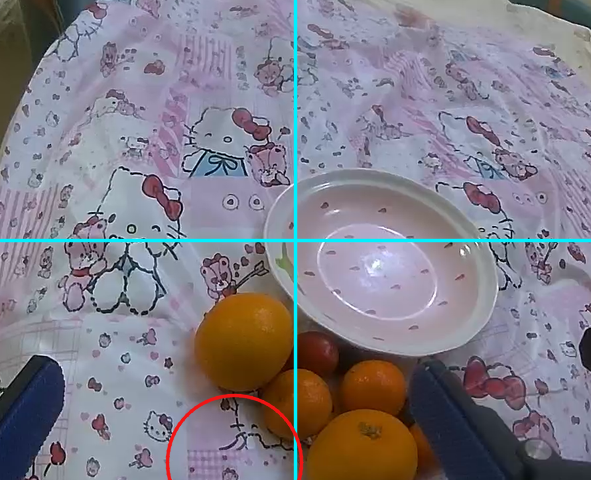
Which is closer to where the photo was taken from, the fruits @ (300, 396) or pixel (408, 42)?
fruits @ (300, 396)
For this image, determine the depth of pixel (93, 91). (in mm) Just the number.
415
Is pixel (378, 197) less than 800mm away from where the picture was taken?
Yes
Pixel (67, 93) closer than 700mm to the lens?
Yes
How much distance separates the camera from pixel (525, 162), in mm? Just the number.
462
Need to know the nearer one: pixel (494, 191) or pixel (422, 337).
pixel (422, 337)
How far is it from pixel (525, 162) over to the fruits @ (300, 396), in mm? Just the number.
426
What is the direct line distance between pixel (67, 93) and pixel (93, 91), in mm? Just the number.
32
